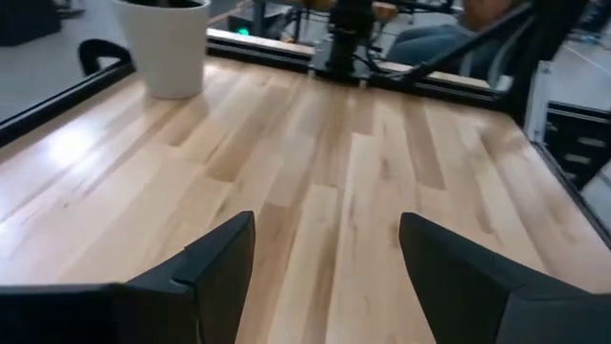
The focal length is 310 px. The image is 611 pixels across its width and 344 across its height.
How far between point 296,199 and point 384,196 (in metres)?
0.113

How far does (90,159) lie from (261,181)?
20.9 centimetres

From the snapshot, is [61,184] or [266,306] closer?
[266,306]

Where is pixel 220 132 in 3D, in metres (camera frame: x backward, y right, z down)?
(-0.455, -0.124, -0.057)

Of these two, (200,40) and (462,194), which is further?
(200,40)

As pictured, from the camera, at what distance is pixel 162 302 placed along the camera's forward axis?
1.94 inches

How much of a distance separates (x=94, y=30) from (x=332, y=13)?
3.574m

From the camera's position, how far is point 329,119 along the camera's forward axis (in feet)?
1.733

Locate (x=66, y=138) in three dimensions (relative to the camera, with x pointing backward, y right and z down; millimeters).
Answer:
(-401, -311, -44)

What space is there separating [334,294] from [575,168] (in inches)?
27.42

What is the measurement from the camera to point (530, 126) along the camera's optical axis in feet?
1.862

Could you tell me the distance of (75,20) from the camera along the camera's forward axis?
10.841 feet

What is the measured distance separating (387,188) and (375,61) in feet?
1.269

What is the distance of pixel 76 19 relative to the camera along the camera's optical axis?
131.35 inches

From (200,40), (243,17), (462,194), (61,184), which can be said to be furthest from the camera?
(243,17)

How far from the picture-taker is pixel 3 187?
325 millimetres

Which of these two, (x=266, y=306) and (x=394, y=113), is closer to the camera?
(x=266, y=306)

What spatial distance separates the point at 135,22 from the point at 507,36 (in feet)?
2.084

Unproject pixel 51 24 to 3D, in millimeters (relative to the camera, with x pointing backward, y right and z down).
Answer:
(-2914, -2394, -1389)

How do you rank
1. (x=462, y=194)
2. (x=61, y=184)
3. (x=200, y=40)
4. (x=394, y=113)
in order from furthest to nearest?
(x=394, y=113), (x=200, y=40), (x=462, y=194), (x=61, y=184)

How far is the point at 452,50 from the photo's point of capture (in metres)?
0.604

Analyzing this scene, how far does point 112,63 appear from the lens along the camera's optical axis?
1.848 feet

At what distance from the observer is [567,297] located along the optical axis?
0.055m
